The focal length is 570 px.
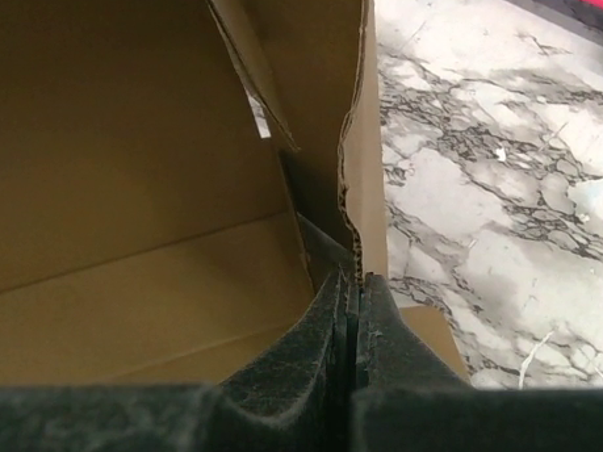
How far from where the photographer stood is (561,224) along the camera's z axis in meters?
0.27

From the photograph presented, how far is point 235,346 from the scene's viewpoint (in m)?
0.26

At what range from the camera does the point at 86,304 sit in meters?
0.28

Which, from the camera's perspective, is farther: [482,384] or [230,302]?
[230,302]

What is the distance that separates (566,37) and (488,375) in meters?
0.22

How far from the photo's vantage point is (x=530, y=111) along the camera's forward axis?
1.011 ft

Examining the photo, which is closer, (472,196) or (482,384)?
(482,384)

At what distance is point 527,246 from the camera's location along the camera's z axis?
269 millimetres

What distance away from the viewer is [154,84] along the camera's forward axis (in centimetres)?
20.7

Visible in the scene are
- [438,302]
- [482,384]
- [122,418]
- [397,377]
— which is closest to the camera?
[122,418]

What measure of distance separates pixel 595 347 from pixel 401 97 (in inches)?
6.74

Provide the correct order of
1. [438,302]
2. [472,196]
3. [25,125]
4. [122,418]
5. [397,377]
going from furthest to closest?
[472,196] > [438,302] > [25,125] > [397,377] > [122,418]

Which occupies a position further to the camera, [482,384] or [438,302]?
[438,302]

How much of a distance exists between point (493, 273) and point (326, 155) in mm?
120

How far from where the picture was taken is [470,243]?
275 mm

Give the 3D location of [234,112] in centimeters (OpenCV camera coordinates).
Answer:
(-2.4, -4.3, 22.1)

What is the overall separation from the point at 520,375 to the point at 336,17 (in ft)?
0.57

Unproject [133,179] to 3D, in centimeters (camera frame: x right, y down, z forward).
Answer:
(-6.7, -1.9, 24.2)

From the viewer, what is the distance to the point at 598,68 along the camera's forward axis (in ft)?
1.03

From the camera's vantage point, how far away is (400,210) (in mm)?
290

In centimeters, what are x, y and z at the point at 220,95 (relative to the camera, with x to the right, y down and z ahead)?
(-2.9, -4.8, 21.4)

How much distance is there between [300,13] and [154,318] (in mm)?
161

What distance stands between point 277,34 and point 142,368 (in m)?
0.16
